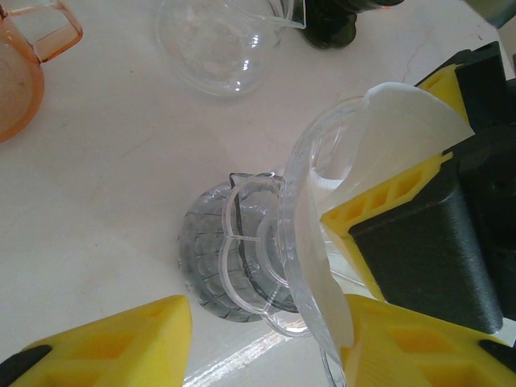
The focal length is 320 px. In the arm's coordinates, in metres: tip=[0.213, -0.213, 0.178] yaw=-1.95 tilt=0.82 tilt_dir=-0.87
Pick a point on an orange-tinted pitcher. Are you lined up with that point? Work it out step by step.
Orange-tinted pitcher: at (22, 84)
Spot straight below the gripper: (165, 290)
Error right in the image ≈ -0.108 m
Error up in the image ≈ 0.141 m
Image right, in the arm's axes = (cos(yaw), sin(yaw)) = (cos(-1.95), sin(-1.95)) = (-0.370, -0.929)
Image up, in the arm's axes = (-sin(yaw), cos(yaw)) = (0.929, -0.370)
Move = error right × image right + error up × image up = -0.108 × (-0.370, -0.929) + 0.141 × (0.929, -0.370) = (0.171, 0.048) m
Target = tip + move = (0.213, -0.213) + (0.171, 0.048) = (0.384, -0.165) m
Length of the move = √(0.171² + 0.048²) = 0.178 m
Lined up (within 0.02 m)? 0.178 ≥ 0.02, so no
